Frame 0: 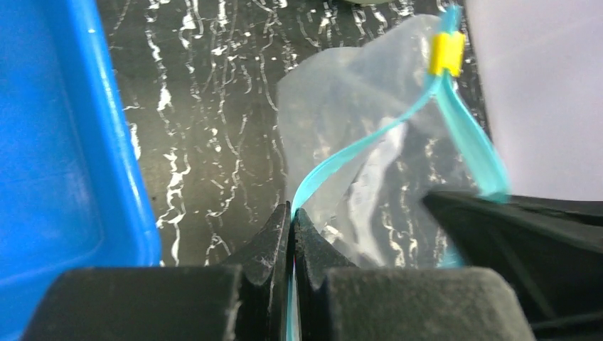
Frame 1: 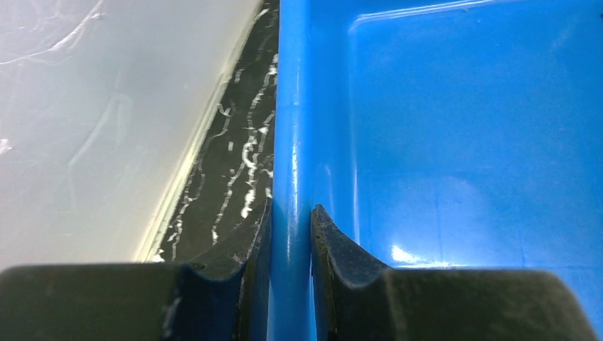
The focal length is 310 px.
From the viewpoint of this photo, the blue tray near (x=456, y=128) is 0.258 meters away.
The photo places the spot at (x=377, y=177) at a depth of 0.263 meters.
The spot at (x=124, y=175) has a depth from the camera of 0.312 meters.
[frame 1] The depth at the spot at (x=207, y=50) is 0.365 meters.
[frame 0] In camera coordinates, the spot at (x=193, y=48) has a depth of 0.384 meters.
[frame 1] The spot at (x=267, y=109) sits 0.324 meters from the camera.
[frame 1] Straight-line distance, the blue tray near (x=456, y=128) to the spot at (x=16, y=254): 0.374 meters.
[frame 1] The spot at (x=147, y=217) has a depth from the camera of 0.348 meters.
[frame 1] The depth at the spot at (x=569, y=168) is 0.229 meters.
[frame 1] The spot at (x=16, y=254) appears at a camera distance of 0.243 meters.
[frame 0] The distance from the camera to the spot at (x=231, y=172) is 0.386 meters.
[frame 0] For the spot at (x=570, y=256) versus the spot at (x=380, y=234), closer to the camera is the spot at (x=570, y=256).
